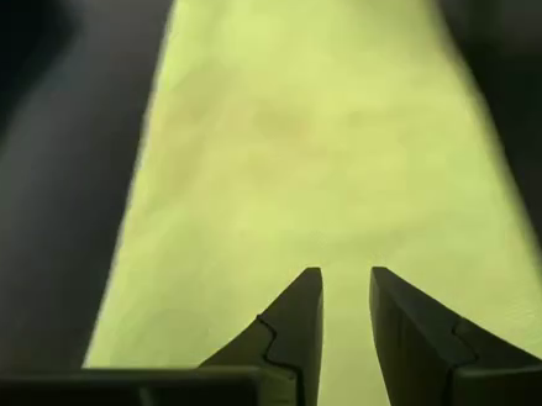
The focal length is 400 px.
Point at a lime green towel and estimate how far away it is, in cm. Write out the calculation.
Position in the image: (320, 163)
Edges: (140, 157), (540, 256)
Span in the image = sqrt((540 - 140)**2 + (256 - 157)**2) = 412 px
Actual span ~ 17.5 cm
Distance = focal length * actual span / span in the image = 400 * 17.5 / 412 = 17.0 cm
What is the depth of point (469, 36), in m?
0.217
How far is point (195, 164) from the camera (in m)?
0.176
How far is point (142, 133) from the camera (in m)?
0.198
